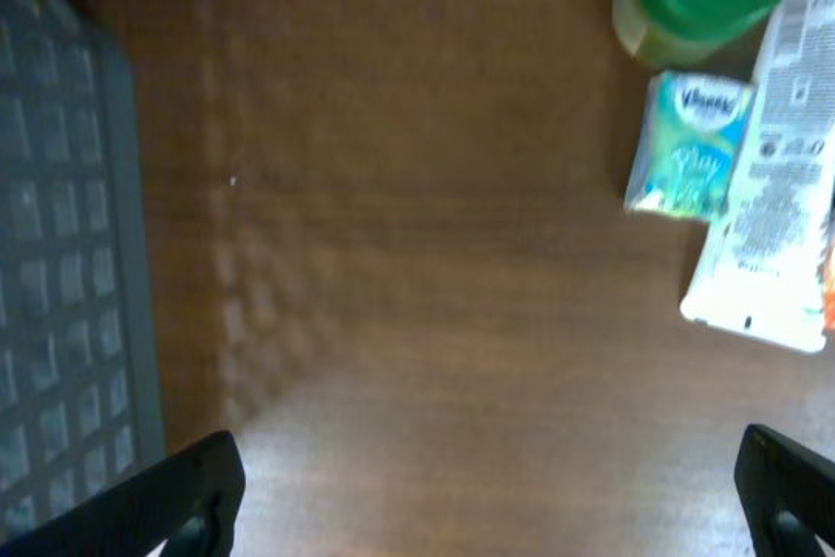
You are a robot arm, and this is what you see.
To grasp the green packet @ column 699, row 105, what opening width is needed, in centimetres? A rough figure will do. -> 5 centimetres
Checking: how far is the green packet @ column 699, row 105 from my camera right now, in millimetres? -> 261 millimetres
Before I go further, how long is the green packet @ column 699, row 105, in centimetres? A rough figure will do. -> 8 centimetres
